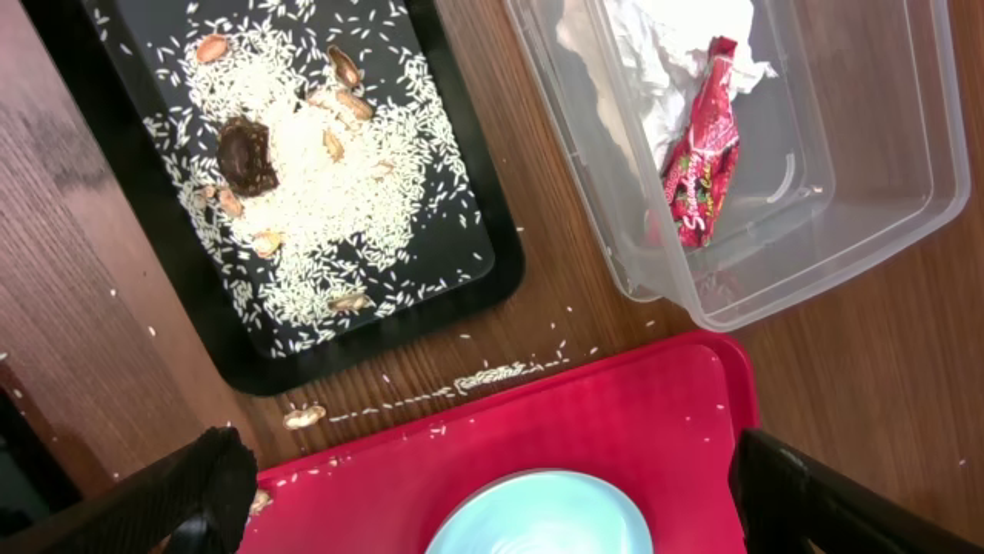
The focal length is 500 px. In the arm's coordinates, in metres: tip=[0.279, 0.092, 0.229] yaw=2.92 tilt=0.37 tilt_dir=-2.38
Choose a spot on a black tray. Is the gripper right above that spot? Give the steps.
Black tray: at (262, 376)
Spot straight below the gripper: (411, 275)
Error right in the picture ~ -0.094 m
Error up in the picture ~ -0.060 m
Picture right, in the arm's axes = (cos(yaw), sin(yaw)) = (cos(2.92), sin(2.92)) = (-0.976, 0.220)
Picture up, in the arm's axes = (-sin(yaw), cos(yaw)) = (-0.220, -0.976)
Move = error right * picture right + error up * picture up = -0.094 * (-0.976, 0.220) + (-0.060) * (-0.220, -0.976) = (0.105, 0.038) m
New position = tip + move = (0.279, 0.092) + (0.105, 0.038) = (0.384, 0.130) m
Distance to move = sqrt(0.105**2 + 0.038**2) = 0.112 m
Lined up (within 0.02 m)? 0.112 >= 0.02, so no
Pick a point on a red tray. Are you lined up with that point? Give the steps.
Red tray: at (637, 420)
Spot straight below the gripper: (411, 275)
Error right in the picture ~ 0.170 m
Error up in the picture ~ -0.116 m
Picture right, in the arm's axes = (cos(yaw), sin(yaw)) = (cos(2.92), sin(2.92)) = (-0.976, 0.220)
Picture up, in the arm's axes = (-sin(yaw), cos(yaw)) = (-0.220, -0.976)
Move = error right * picture right + error up * picture up = 0.170 * (-0.976, 0.220) + (-0.116) * (-0.220, -0.976) = (-0.140, 0.151) m
New position = tip + move = (0.279, 0.092) + (-0.140, 0.151) = (0.139, 0.243) m
Distance to move = sqrt((-0.140)**2 + 0.151**2) = 0.206 m
Lined up (within 0.02 m)? 0.206 >= 0.02, so no
